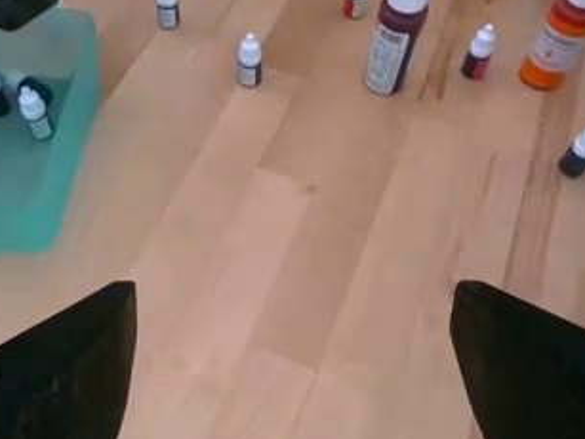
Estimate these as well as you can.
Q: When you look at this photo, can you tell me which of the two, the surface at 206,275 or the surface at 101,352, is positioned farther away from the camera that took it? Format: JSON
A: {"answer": "surface at 206,275"}
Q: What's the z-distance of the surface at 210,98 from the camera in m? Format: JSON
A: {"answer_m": 0.508}
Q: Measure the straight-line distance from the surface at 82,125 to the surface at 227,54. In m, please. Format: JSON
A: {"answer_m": 0.150}
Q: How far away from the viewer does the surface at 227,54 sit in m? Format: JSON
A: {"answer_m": 0.535}
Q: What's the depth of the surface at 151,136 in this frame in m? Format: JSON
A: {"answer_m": 0.481}
